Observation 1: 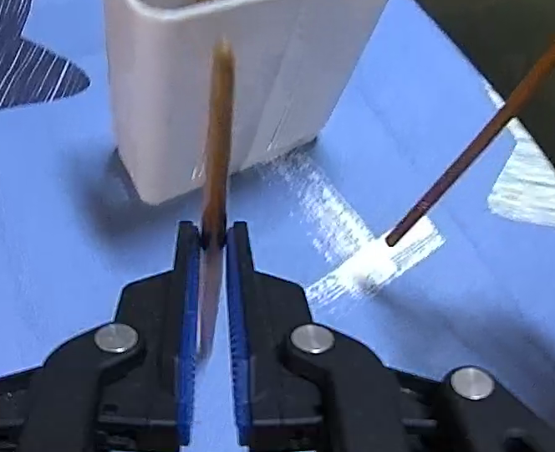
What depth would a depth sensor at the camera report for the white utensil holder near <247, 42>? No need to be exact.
About 21 cm.
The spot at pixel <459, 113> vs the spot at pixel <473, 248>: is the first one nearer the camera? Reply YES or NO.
NO.
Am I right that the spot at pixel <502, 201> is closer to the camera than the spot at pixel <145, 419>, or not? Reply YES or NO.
NO.
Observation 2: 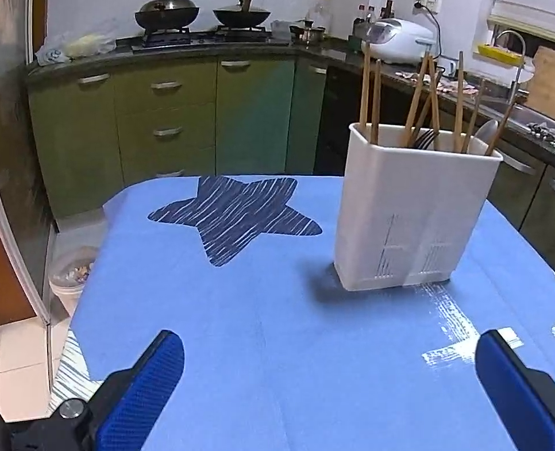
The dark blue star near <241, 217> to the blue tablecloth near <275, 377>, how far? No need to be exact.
About 24 cm.
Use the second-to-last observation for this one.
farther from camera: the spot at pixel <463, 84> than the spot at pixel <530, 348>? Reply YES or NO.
YES.
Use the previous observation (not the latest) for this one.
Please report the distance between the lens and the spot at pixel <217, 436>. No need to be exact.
About 26 cm.
